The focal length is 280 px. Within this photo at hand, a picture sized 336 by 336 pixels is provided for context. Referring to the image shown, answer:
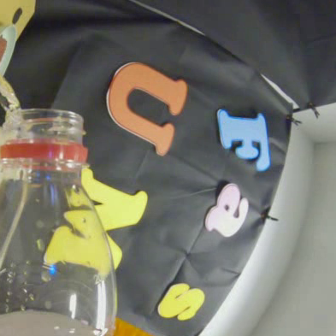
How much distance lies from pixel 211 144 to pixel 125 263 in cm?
64.3

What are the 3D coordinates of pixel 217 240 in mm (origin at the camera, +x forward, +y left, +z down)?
(1257, -249, 358)

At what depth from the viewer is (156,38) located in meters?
1.000

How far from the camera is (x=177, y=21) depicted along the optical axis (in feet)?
3.357

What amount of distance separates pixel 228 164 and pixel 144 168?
45.0cm

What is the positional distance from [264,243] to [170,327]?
0.744 meters

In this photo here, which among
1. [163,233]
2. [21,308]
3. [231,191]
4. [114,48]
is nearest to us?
[21,308]

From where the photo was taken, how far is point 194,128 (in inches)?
44.35

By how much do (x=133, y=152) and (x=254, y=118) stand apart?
73.6 cm

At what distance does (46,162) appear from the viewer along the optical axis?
80 mm

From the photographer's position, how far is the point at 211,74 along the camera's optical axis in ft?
3.798

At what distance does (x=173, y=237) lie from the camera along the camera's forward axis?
3.617 ft

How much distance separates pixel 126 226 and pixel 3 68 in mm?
705

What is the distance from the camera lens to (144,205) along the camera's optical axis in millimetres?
1009

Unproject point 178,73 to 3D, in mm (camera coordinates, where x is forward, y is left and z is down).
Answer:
(1064, -75, -415)

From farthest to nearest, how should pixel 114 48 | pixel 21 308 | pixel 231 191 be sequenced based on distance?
pixel 231 191 → pixel 114 48 → pixel 21 308

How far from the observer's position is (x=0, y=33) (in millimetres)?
397

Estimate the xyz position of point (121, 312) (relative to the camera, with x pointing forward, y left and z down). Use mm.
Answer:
(994, 137, 660)

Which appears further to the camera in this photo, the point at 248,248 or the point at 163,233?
the point at 248,248

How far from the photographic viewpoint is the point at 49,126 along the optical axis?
0.268 feet

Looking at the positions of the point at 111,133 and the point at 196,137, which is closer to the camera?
the point at 111,133

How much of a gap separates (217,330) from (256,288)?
1.200ft

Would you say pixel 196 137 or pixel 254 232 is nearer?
pixel 196 137
